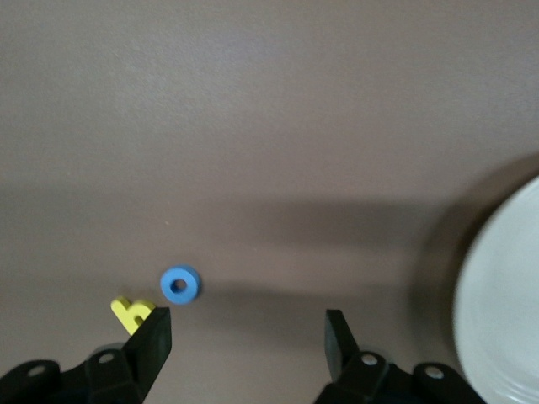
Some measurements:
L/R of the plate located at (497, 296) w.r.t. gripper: Right
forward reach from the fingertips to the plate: 5 centimeters
